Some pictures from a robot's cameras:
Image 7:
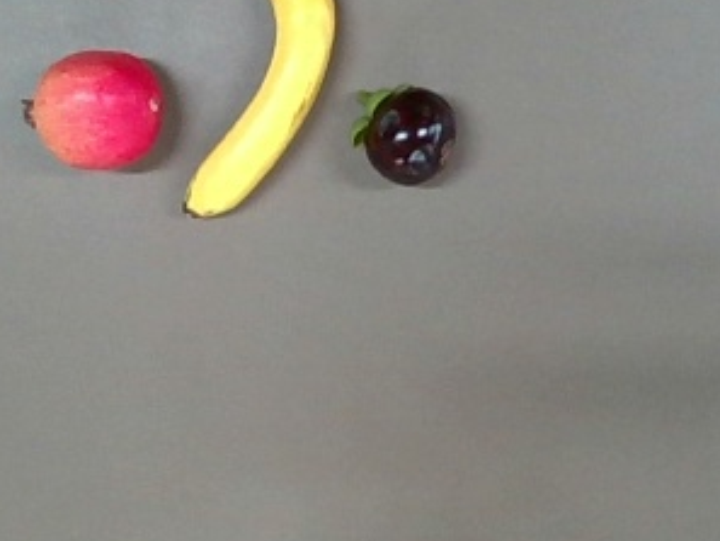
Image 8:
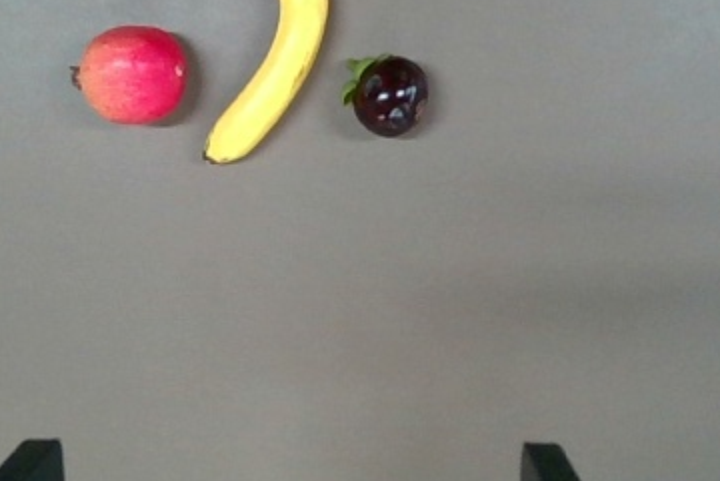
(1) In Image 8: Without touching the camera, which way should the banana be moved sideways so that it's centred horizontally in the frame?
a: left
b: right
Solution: b
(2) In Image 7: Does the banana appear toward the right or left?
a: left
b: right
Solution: a
